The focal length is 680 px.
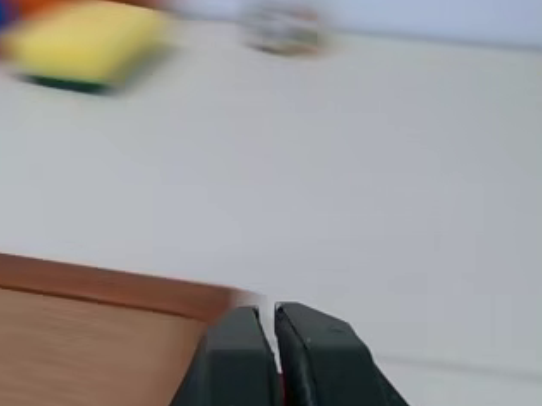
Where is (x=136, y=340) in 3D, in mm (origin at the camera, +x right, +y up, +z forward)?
(-43, -44, 210)

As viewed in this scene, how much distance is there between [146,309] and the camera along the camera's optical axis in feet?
0.731

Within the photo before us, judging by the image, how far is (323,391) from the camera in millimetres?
72

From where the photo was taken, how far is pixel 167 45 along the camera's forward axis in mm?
501

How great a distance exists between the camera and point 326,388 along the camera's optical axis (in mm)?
72

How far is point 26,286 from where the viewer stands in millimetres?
225

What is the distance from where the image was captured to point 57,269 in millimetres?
235

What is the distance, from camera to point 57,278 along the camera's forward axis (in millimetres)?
231

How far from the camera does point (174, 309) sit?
0.737 feet

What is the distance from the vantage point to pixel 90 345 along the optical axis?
206 millimetres
